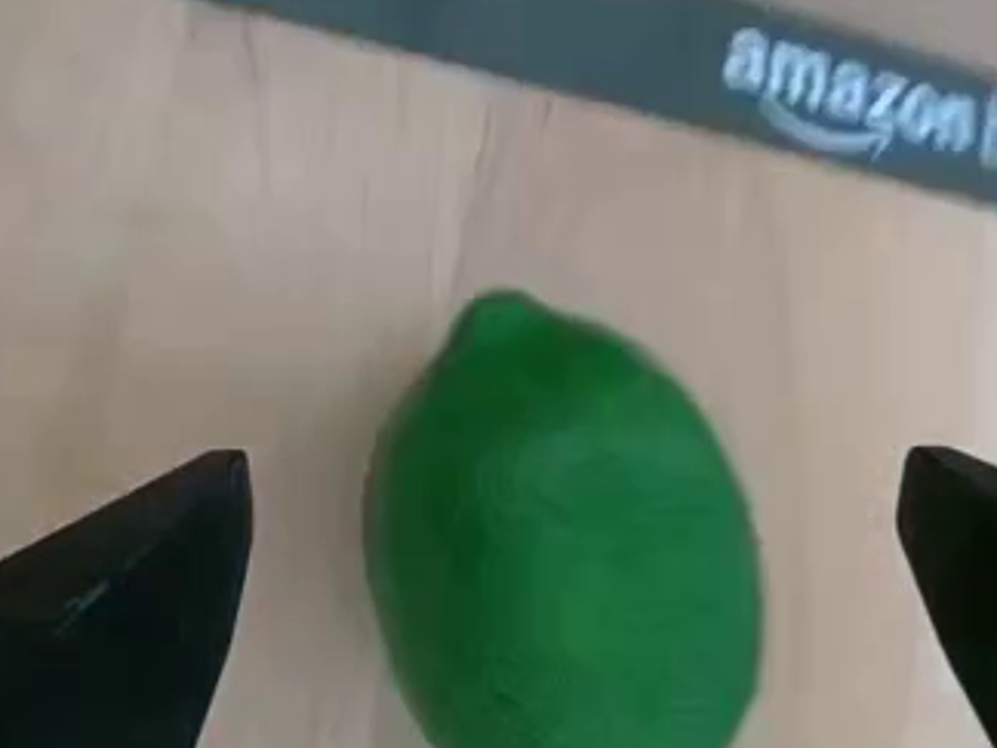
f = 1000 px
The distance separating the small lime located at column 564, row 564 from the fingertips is 9 mm.
